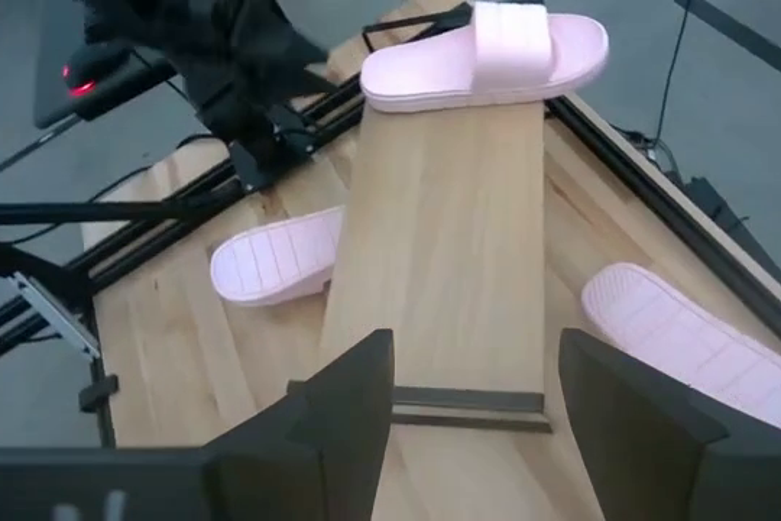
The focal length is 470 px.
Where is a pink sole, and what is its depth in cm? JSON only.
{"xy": [274, 261], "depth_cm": 58.4}
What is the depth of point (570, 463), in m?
0.46
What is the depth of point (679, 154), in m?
1.50
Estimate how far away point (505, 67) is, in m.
0.44
